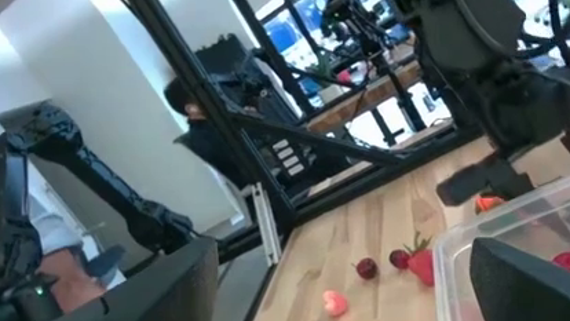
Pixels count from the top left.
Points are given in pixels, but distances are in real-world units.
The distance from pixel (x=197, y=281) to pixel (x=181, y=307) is 9 millimeters.
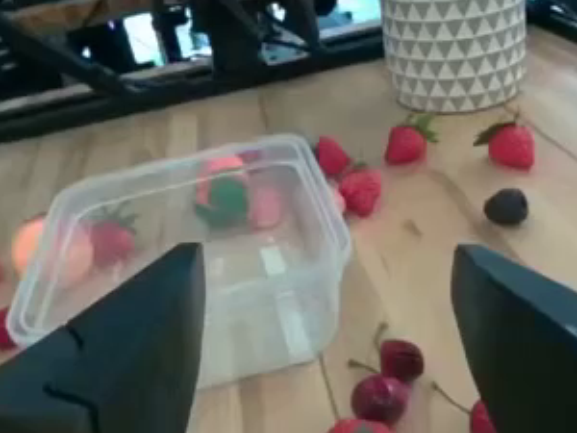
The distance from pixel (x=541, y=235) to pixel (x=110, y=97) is 524 millimeters.
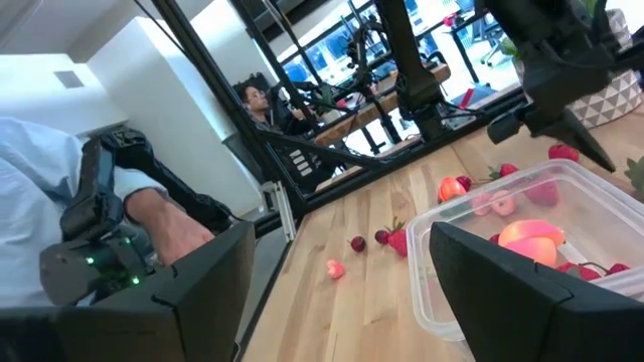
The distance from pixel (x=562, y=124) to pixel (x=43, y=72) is 4653 millimeters.
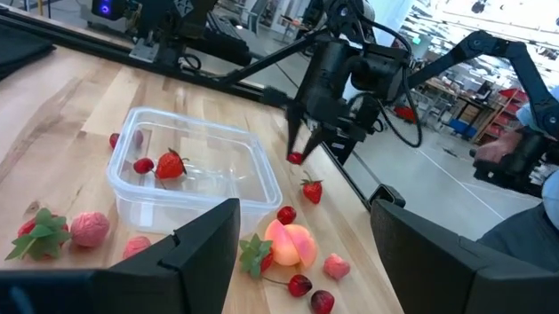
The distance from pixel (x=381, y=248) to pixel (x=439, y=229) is 23 millimeters.
